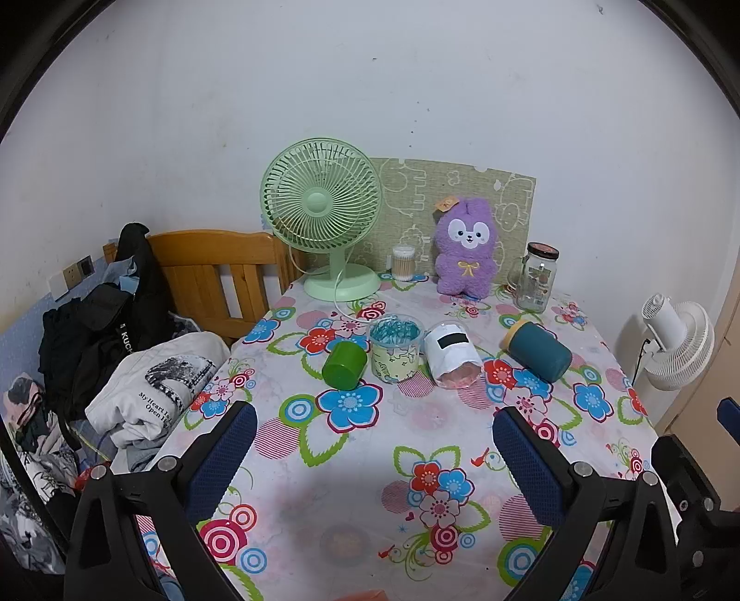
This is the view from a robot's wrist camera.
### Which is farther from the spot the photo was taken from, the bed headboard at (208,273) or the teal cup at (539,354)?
bed headboard

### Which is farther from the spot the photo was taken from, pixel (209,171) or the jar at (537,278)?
pixel (209,171)

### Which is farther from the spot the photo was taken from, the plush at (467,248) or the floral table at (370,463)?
plush

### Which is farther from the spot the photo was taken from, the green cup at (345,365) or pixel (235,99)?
pixel (235,99)

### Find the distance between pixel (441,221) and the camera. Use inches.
23.1

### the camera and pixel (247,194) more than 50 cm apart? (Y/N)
Y

